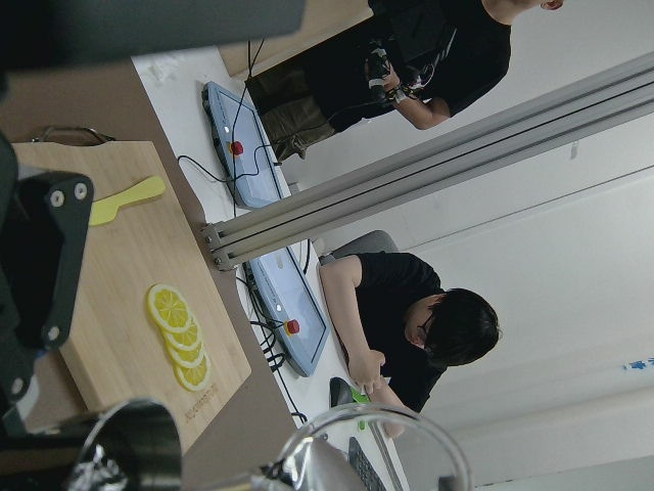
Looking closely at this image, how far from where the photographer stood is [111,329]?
0.437 m

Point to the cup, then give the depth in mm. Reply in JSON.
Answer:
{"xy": [128, 445], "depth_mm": 139}

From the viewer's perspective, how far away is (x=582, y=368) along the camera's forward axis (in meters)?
2.465

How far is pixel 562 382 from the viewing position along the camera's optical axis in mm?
2278

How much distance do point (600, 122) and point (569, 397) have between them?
2151 mm

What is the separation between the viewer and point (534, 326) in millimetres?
2548

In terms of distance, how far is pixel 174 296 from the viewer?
20.67 inches

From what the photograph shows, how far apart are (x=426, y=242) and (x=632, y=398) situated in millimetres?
1191

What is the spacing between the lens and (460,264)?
254.3 cm

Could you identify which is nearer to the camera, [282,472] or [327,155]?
[282,472]

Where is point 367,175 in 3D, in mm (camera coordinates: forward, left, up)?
(590, -49, 85)

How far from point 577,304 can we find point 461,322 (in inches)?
58.77

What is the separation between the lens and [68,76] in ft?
1.711

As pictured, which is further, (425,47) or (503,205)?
(503,205)

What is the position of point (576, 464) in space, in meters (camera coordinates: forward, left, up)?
(2.006, -1.059, -0.941)

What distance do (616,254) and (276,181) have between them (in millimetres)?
1966

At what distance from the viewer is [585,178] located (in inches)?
90.26

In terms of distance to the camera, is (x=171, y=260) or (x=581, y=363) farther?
(x=581, y=363)
